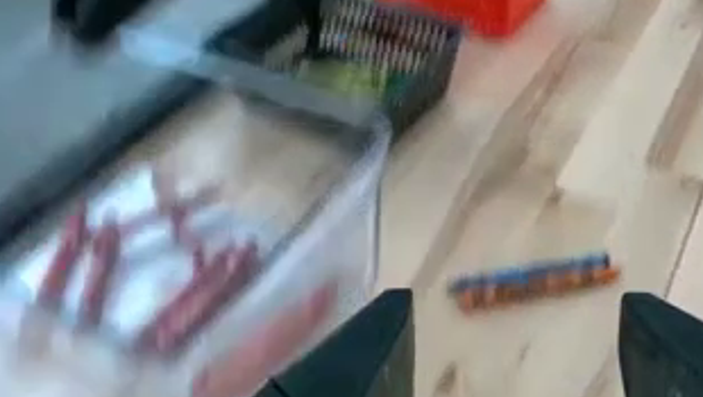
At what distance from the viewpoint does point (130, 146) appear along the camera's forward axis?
0.527 meters

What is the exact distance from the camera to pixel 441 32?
20.17 inches

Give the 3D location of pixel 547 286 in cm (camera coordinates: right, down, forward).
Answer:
(10.7, 4.8, 38.8)

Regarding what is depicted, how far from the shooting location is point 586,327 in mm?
370

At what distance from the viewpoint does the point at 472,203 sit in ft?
1.468

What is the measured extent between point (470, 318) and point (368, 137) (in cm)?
14.8

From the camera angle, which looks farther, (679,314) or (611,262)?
(611,262)

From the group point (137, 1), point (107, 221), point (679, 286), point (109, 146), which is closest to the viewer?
point (137, 1)

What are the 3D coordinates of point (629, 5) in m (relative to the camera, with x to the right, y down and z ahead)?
(0.236, -0.164, 0.596)

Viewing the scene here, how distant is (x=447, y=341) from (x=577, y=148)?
0.574 feet

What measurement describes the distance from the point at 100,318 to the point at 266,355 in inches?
3.89

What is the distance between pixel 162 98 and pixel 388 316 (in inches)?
18.93

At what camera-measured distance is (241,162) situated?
0.505 metres

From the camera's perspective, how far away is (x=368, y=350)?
8.4 centimetres

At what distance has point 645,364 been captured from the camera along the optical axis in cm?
9.0

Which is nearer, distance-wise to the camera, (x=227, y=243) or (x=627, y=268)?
(x=627, y=268)

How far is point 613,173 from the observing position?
45.2 centimetres

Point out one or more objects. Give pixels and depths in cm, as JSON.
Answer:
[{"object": "blue-and-red crayon", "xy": [531, 277], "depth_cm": 39.3}]
